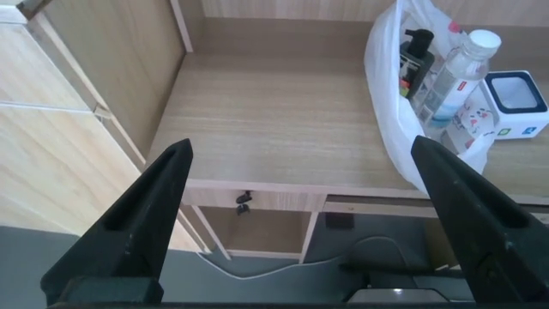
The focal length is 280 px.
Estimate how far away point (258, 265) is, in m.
1.039
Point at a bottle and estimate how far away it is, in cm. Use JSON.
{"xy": [416, 58], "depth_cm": 47.3}
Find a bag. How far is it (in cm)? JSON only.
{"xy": [413, 14], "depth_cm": 51.2}
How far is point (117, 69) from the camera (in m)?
0.419
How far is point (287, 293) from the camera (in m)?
0.988
